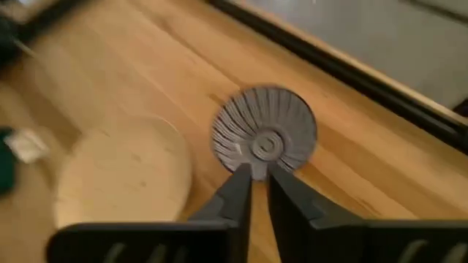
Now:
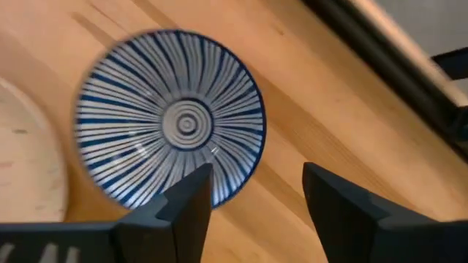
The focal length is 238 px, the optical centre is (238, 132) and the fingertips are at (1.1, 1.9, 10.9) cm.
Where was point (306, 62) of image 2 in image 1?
[346, 111]
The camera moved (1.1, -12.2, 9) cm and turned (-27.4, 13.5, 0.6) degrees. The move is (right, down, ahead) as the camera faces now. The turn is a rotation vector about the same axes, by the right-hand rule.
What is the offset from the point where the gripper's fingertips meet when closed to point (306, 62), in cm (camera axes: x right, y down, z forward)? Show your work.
Same point in image 1: (346, 111)
Lens distortion: small
With the camera's turn undone = (346, 111) rotated by (27.4, -13.5, -0.6) degrees = (294, -13)
Shift in y = -13 - 62 = -75 px
Pixels from centre = -13 - 132 = -145 px
Depth = (focal length * move down - pixels from centre * move ahead) / shift = (238 * (-12.2) - (-145) * 9) / (-75) = (-2903.6 - (-1305)) / (-75) = -1598.6 / (-75) = 21.3 cm
Right of the camera = (x - centre x) * depth / focal length = (306 - 238) * 21.3 / 238 = 6.1 cm
Down from the camera = (y - centre y) * depth / focal length = (62 - 132) * 21.3 / 238 = -6.3 cm
From the fingertips = (right, down, depth) - fingertips = (6.1, -6.3, 21.3) - (1.1, 1.9, 10.9) = (5.0, -8.2, 10.4) cm
Is that point where the fingertips would close? no
